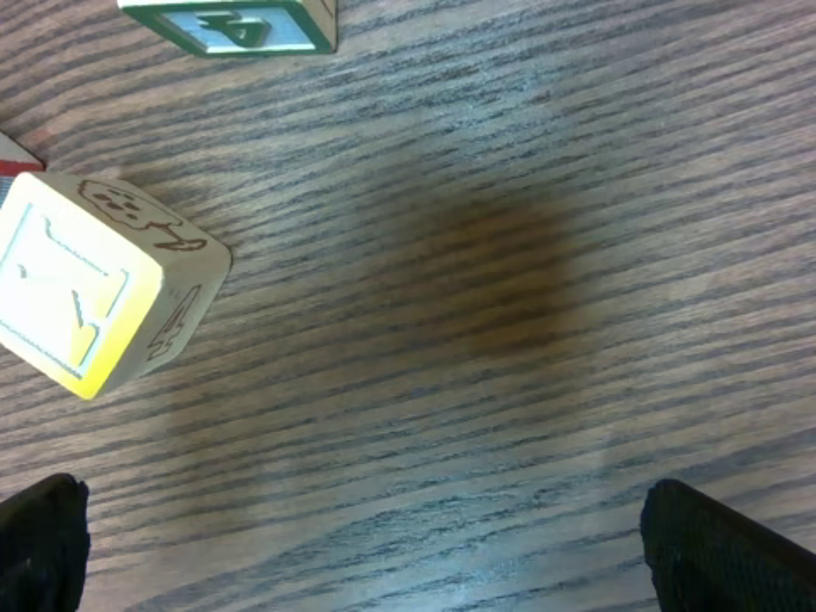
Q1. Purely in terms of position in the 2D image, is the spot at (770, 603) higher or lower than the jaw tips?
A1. lower

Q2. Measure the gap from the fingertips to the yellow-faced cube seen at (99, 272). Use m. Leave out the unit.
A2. 0.06

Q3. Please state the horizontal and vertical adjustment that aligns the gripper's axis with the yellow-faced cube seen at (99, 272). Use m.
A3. left 0.05; up 0.04

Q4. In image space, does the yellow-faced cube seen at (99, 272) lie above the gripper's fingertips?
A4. yes

